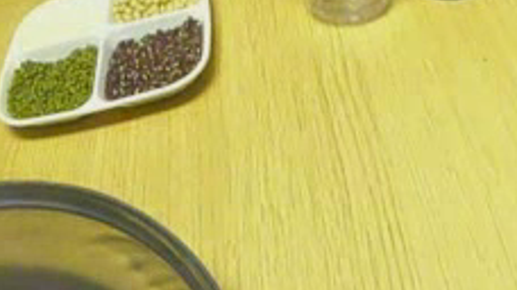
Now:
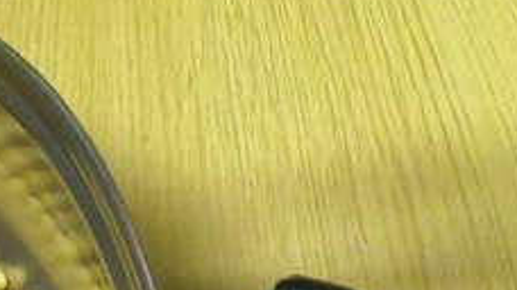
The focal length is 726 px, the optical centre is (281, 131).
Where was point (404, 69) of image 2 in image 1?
[380, 245]
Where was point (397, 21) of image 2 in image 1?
[379, 210]
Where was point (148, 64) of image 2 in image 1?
[207, 240]
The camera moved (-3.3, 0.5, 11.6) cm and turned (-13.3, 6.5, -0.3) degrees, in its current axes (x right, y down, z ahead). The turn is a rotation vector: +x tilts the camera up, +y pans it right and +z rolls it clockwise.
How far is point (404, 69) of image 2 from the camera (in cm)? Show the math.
In image 1: (380, 245)
Lens distortion: too large to triangulate
Depth: about 24.1 cm
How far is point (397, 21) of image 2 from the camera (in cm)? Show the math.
In image 1: (379, 210)
Lens distortion: too large to triangulate
Depth: about 25.3 cm
